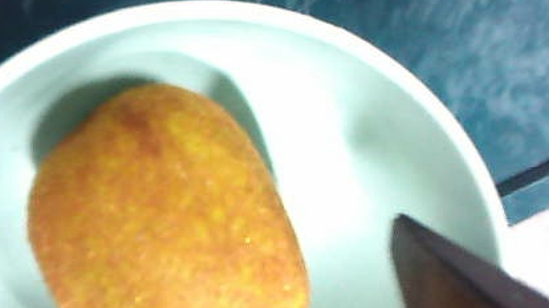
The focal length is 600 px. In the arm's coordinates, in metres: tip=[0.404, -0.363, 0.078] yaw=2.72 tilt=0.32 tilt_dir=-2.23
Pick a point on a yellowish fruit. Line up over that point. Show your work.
Yellowish fruit: pixel (166, 240)
Spot straight below the gripper: (192, 234)
Gap right in the image ≈ -0.005 m
Gap up in the image ≈ -0.001 m
Image right, in the arm's axes = (cos(yaw), sin(yaw)) = (cos(2.72), sin(2.72)) = (-0.912, 0.409)
Image up, in the arm's axes = (-sin(yaw), cos(yaw)) = (-0.409, -0.912)
Move = gap right × image right + gap up × image up = -0.005 × (-0.912, 0.409) + (-0.001) × (-0.409, -0.912) = (0.005, -0.001) m
Goal = tip + move = (0.404, -0.363) + (0.005, -0.001) = (0.409, -0.364) m
Length of the move = √(0.005² + (-0.001)²) = 0.005 m
Lined up to begin with (within 0.02 m)? 0.005 < 0.02, so yes
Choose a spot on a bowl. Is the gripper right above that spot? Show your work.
Bowl: pixel (377, 155)
Spot straight below the gripper: (192, 234)
Gap right in the image ≈ 0.050 m
Gap up in the image ≈ 0.011 m
Image right, in the arm's axes = (cos(yaw), sin(yaw)) = (cos(2.72), sin(2.72)) = (-0.912, 0.409)
Image up, in the arm's axes = (-sin(yaw), cos(yaw)) = (-0.409, -0.912)
Move = gap right × image right + gap up × image up = 0.050 × (-0.912, 0.409) + 0.011 × (-0.409, -0.912) = (-0.050, 0.010) m
Goal = tip + move = (0.404, -0.363) + (-0.050, 0.010) = (0.354, -0.353) m
Length of the move = √((-0.050)² + 0.010²) = 0.051 m
Lined up (within 0.02 m)? 0.051 ≥ 0.02, so no
